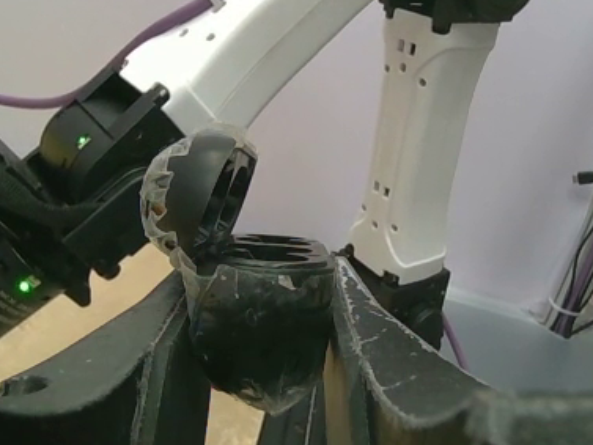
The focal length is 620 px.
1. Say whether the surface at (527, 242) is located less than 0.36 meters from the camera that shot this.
no
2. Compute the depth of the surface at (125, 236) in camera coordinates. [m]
0.277
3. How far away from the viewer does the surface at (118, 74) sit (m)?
0.301
